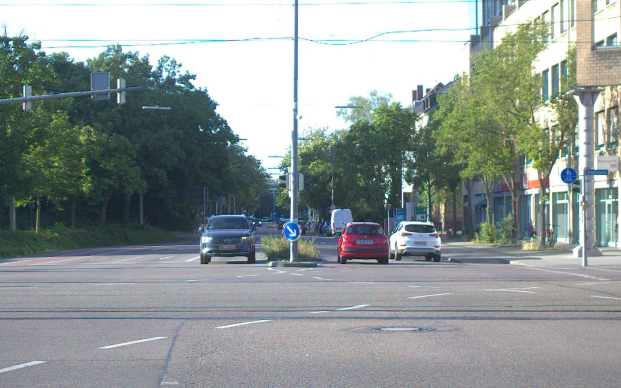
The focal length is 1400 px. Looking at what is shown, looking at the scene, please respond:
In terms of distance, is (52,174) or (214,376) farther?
(52,174)

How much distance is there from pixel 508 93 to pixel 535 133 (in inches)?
107

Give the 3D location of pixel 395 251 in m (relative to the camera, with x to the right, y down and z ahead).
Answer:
(2.92, 1.96, 48.07)

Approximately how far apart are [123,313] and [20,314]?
4.69ft

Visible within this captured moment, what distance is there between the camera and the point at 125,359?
44.8 feet

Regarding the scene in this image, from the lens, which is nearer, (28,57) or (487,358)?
(487,358)

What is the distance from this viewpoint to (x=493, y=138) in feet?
258

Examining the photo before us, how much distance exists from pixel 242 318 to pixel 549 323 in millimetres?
4127

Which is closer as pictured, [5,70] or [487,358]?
[487,358]

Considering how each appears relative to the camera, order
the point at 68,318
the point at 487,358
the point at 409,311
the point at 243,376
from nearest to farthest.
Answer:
the point at 243,376
the point at 487,358
the point at 68,318
the point at 409,311

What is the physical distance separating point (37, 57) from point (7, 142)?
9428 mm

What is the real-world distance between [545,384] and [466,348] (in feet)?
9.73

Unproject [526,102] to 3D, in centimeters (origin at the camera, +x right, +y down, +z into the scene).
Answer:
(1042, -440, 6781)

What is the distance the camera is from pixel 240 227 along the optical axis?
49.1 meters

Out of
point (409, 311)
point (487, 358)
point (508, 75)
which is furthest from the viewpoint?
point (508, 75)

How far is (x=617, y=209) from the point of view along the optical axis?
231 ft

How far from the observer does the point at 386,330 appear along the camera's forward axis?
1695cm

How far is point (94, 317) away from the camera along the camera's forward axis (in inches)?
756

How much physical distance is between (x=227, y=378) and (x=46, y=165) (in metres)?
67.3

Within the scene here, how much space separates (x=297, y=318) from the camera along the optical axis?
19.1 meters

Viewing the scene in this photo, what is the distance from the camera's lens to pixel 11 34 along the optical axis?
68.0m

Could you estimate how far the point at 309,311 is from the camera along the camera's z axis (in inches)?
799

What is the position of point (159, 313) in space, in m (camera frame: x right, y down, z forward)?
(-2.14, 1.68, 19.91)
